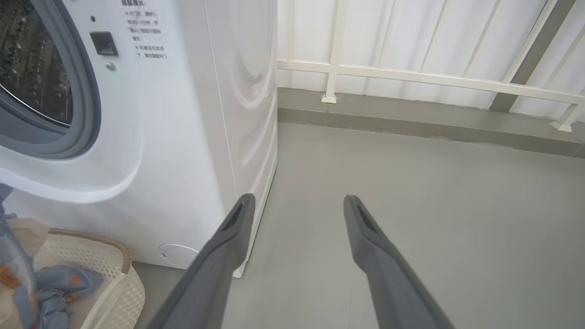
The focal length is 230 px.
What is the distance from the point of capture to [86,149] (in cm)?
31.1

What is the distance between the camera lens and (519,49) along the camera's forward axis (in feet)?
2.814

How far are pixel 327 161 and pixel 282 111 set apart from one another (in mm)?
320

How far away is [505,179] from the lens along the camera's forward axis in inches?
29.60

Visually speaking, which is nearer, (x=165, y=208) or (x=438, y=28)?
(x=165, y=208)

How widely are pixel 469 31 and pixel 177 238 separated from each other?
1193mm

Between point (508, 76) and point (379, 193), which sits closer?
point (379, 193)

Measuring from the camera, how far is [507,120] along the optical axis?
96.3cm

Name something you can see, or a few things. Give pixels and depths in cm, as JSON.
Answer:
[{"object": "white railing", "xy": [412, 77], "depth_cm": 90.7}]

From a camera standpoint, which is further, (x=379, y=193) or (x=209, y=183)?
(x=379, y=193)

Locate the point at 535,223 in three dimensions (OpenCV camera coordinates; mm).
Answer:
(705, 175, 608)

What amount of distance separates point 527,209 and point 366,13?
858mm

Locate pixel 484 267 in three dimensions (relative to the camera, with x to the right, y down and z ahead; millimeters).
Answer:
(452, 245, 503)

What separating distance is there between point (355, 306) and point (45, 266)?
0.645 m

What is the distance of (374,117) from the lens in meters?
0.928

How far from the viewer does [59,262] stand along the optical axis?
446 mm

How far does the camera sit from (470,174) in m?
0.767

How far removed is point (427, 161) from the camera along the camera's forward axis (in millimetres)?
820
